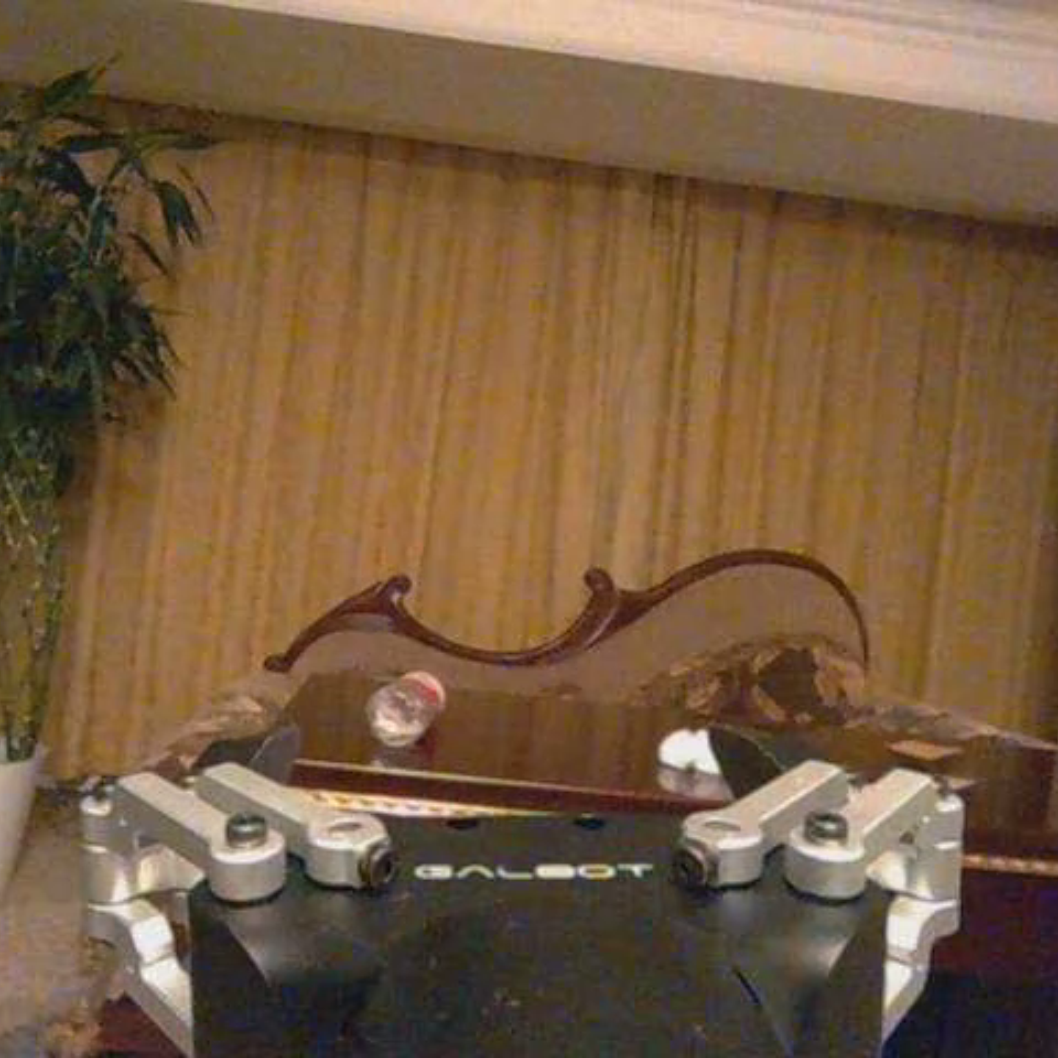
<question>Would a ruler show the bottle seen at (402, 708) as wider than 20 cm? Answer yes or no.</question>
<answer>No</answer>
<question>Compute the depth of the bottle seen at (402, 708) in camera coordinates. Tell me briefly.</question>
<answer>Roughly 91.6 cm from the viewpoint.</answer>
